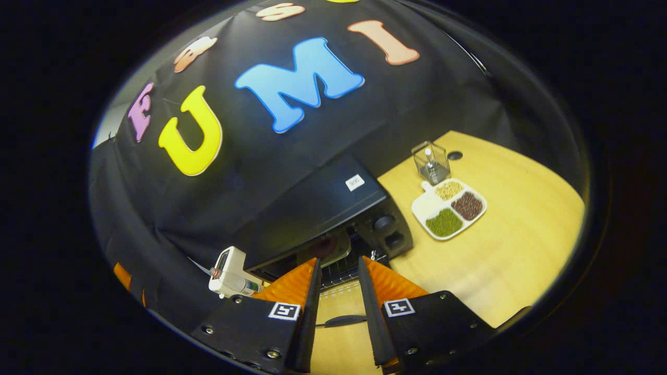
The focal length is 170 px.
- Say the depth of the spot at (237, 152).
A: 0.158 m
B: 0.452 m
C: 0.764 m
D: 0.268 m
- B
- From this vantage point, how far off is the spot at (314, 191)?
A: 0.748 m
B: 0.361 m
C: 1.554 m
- B
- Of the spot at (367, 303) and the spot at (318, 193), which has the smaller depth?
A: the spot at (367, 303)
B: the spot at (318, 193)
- A
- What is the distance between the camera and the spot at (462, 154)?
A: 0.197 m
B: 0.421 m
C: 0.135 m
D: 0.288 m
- B
